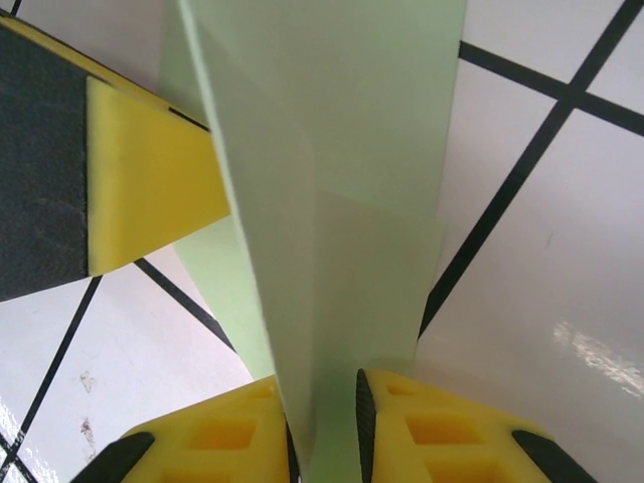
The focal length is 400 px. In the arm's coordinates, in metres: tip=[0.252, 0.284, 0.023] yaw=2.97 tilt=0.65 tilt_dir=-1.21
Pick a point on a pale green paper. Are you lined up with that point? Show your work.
Pale green paper: at (323, 118)
Going straight down, the gripper lands at: (346, 379)
Gap right in the picture ≈ -0.004 m
Gap up in the picture ≈ 0.071 m
Picture right, in the arm's axes = (cos(yaw), sin(yaw)) = (cos(2.97), sin(2.97)) = (-0.985, 0.171)
Picture up, in the arm's axes = (-sin(yaw), cos(yaw)) = (-0.171, -0.985)
Move = gap right × picture right + gap up × picture up = -0.004 × (-0.985, 0.171) + 0.071 × (-0.171, -0.985) = (-0.008, -0.071) m
Target = tip + move = (0.252, 0.284) + (-0.008, -0.071) = (0.244, 0.213) m
Distance to move = √((-0.008)² + (-0.071)²) = 0.071 m
Lined up (within 0.02 m)? 0.071 ≥ 0.02, so no
